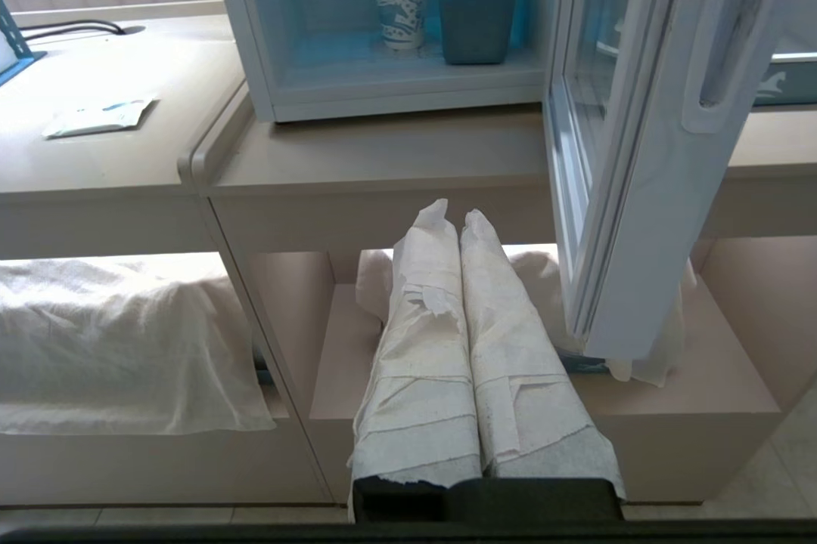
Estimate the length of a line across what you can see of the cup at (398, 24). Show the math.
Real size ≈ 5.4 cm
Endpoints: (380, 24), (423, 24)
Apparent size = 423 - 380 = 43 px
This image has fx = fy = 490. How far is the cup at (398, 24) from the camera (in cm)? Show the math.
Depth = focal length · real size / apparent size = 490 · 5.4 / 43 = 61.5 cm
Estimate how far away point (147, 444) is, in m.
0.941
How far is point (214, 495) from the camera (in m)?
1.121
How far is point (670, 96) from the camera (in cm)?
20.6
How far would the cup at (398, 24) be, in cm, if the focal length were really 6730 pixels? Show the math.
Depth = focal length · real size / apparent size = 6730 · 5.4 / 43 = 845.2 cm
